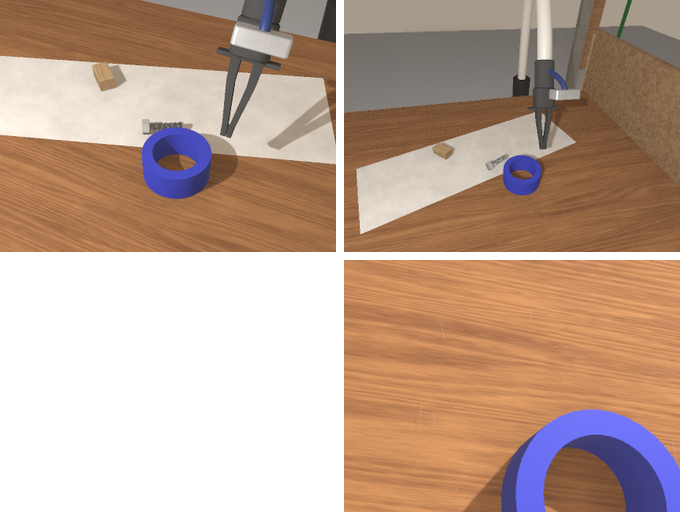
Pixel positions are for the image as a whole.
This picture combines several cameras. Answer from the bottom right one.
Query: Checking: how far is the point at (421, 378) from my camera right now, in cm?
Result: It's roughly 26.2 cm from the lens.
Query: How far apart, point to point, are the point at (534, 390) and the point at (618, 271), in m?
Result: Roughly 0.158 m.
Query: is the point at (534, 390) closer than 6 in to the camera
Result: no
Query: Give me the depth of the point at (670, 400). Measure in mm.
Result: 301 mm.
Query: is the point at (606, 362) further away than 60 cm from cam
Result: no
